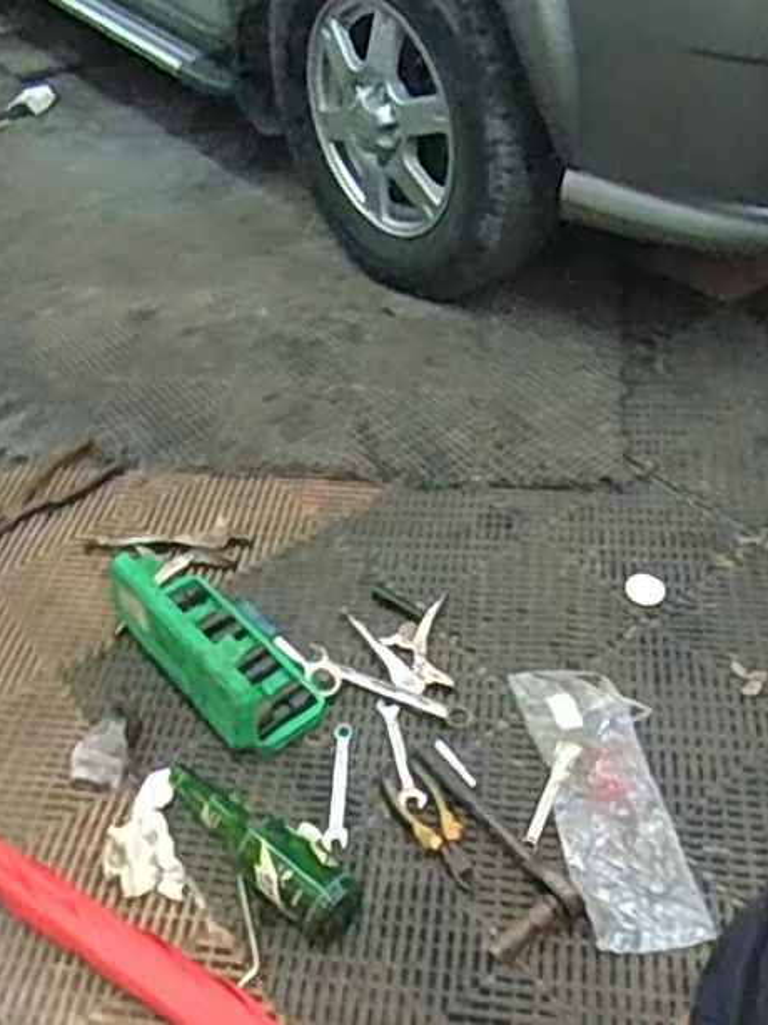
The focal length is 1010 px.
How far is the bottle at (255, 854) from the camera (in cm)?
101.3
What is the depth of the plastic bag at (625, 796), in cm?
104.9
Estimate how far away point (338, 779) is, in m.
1.08
